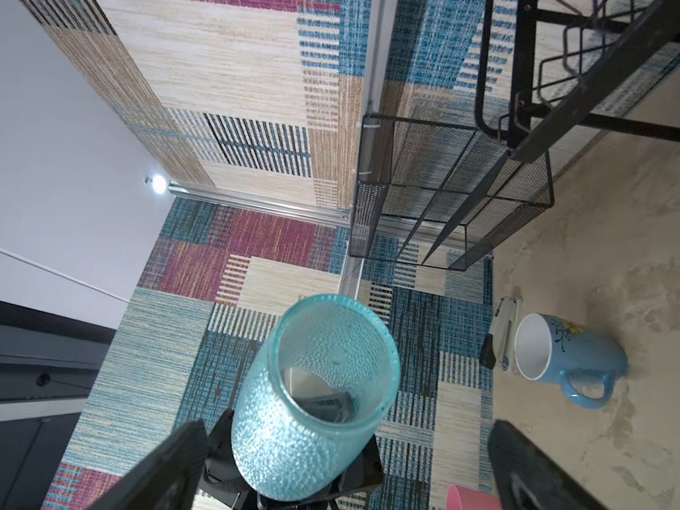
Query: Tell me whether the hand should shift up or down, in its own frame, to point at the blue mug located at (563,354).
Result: down
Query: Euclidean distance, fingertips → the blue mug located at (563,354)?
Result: 38.6 centimetres
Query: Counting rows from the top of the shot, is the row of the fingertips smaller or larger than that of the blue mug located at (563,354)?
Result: larger
